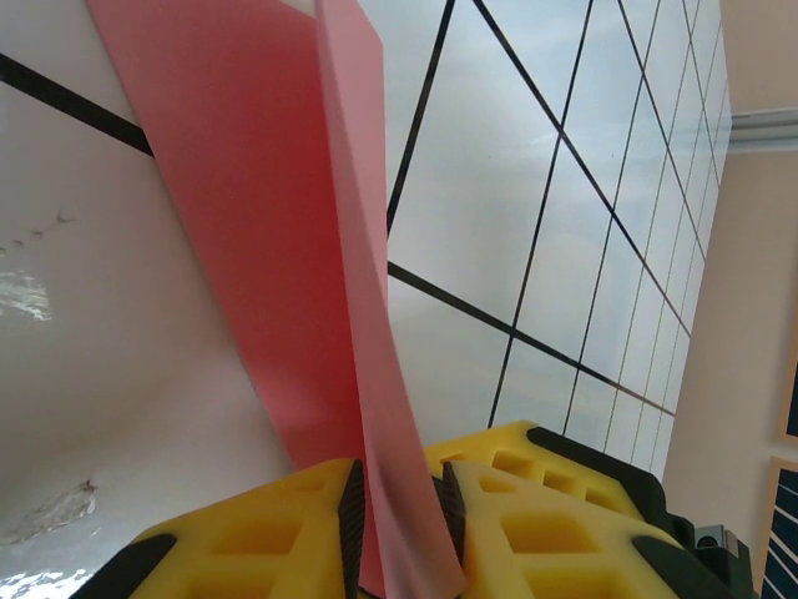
**Question:** In image space from the wrist cam, does the gripper go up or down toward the white tile @ 469,206?
**Answer:** Up.

**Question:** How far does the pink sheet @ 222,75 sit to either side of the jaws?
**Answer:** Left by 0.038 metres.

**Question:** For alignment with the pink sheet @ 222,75, how much vertical motion in the tool frame does the gripper need?
**Answer:** Up by 0.069 metres.

**Question:** What's the approach-axis offset to the pink sheet @ 222,75 from the fingertips?
**Answer:** ~0.044 metres.

**Question:** Should the TCP slide left or right to align with the white tile @ 469,206?
**Answer:** Right.

**Question:** remaining fingertip advance to the white tile @ 469,206?
**Answer:** ~0.111 metres.

